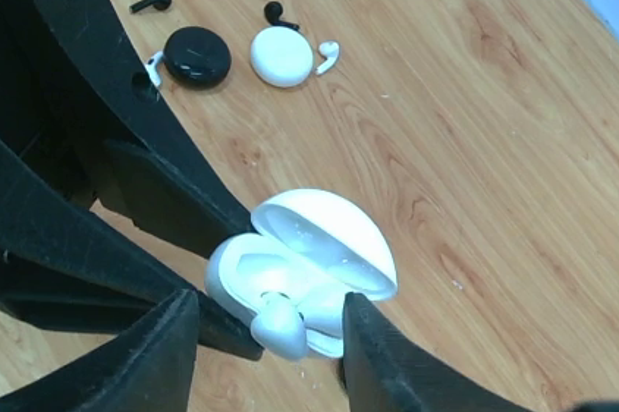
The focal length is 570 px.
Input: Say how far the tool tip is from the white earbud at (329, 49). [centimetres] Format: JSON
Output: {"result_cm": 35.7}
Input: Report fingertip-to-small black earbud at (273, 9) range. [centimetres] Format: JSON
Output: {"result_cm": 36.4}
